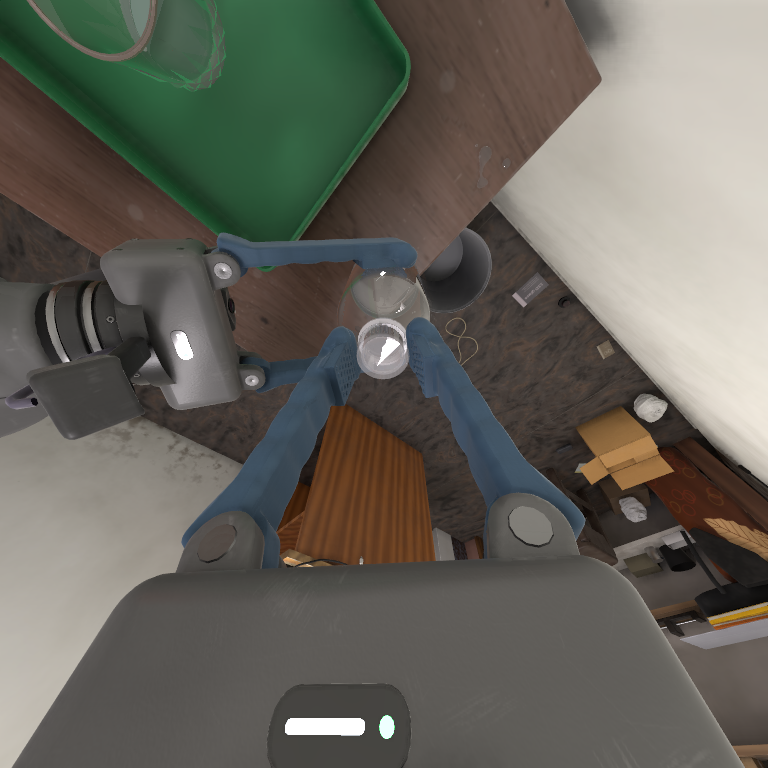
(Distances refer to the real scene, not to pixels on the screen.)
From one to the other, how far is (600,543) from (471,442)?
76.24 inches

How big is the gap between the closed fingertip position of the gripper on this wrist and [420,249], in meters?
0.18

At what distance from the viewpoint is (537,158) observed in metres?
0.48

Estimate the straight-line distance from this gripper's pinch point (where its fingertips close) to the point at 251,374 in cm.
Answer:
10.0

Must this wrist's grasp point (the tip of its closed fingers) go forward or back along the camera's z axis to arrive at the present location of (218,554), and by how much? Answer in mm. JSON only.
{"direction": "back", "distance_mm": 106}

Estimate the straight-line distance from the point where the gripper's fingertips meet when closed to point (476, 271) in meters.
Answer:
0.86

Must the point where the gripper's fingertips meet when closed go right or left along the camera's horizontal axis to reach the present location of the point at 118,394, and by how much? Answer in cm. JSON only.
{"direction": "left", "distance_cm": 9.5}

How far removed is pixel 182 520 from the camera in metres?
1.36

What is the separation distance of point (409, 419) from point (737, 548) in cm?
146.1

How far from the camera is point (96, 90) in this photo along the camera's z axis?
0.760 feet

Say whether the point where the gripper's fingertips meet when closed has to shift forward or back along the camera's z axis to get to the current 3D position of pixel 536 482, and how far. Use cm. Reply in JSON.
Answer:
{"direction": "back", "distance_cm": 9.8}

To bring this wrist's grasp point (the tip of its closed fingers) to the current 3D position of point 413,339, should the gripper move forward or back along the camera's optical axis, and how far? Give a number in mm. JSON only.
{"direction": "back", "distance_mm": 21}

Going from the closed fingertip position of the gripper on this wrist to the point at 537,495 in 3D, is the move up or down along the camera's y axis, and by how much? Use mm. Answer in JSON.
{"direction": "down", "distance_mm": 52}

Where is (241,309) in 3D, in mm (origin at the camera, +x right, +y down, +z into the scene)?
(-169, -89, 339)

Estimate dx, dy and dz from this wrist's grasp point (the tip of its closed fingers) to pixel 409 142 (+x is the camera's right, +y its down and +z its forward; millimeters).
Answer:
(23, -189, 75)

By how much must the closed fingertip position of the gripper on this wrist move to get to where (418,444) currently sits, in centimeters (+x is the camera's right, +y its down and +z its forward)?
(19.6, 36.5, 144.0)

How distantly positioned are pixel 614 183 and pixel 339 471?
3.555ft

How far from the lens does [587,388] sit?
1.38m

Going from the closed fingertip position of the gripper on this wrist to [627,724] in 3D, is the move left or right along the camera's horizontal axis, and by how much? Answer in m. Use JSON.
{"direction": "right", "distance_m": 0.031}

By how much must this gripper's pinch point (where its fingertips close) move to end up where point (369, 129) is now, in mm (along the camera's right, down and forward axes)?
(-10, -173, 44)
